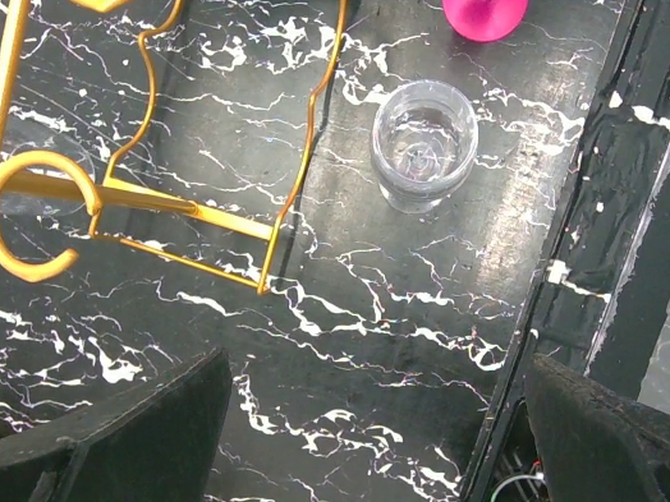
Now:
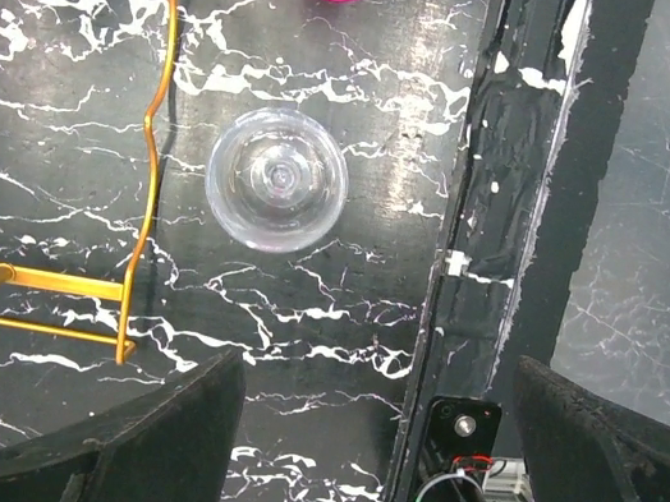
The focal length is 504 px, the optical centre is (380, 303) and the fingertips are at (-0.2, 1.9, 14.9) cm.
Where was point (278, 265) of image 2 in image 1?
[399, 249]
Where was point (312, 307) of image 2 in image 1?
[422, 291]
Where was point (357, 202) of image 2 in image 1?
[474, 204]
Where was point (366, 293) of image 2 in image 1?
[471, 285]
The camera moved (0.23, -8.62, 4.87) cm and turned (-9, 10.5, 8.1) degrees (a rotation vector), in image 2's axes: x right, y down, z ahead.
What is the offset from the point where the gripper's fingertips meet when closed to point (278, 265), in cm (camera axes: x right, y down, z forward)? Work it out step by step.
In image 1: (399, 249)
Lens distortion: small
With the camera's turn undone = (399, 249) rotated by (9, -10.5, -8.1) degrees = (291, 170)
Disparity in y = 170 - 265 = -95 px
Pixels from centre = 170 - 303 = -133 px
Depth = (focal length * move down - pixels from centre * move ahead) / disparity = (504 * (-8.62) - (-133) * 4.87) / (-95) = (-4344.48 - (-647.71)) / (-95) = -3696.77 / (-95) = 38.9 cm
Right of the camera = (x - centre x) * depth / focal length = (278 - 380) * 38.9 / 504 = -7.9 cm
Down from the camera = (y - centre y) * depth / focal length = (265 - 303) * 38.9 / 504 = -2.9 cm
Offset = (right, down, depth) - fingertips = (-7.9, -2.9, 38.9) - (-0.2, 1.9, 14.9) = (-7.7, -4.8, 24.0) cm
Would closing now pinch that exact spot? no
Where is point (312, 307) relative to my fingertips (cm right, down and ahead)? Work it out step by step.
In image 1: (422, 291)
Lens distortion: small
With the camera's turn undone = (422, 291) rotated by (9, -10.5, -8.1) degrees = (322, 211)
Disparity in y = 211 - 307 = -96 px
Pixels from centre = 211 - 303 = -92 px
Depth = (focal length * move down - pixels from centre * move ahead) / disparity = (504 * (-8.62) - (-92) * 4.87) / (-96) = (-4344.48 - (-448.04)) / (-96) = -3896.44 / (-96) = 40.6 cm
Right of the camera = (x - centre x) * depth / focal length = (312 - 380) * 40.6 / 504 = -5.5 cm
Down from the camera = (y - centre y) * depth / focal length = (307 - 303) * 40.6 / 504 = 0.3 cm
Offset = (right, down, depth) - fingertips = (-5.5, 0.3, 40.6) - (-0.2, 1.9, 14.9) = (-5.3, -1.6, 25.7) cm
Would closing now pinch that exact spot? no
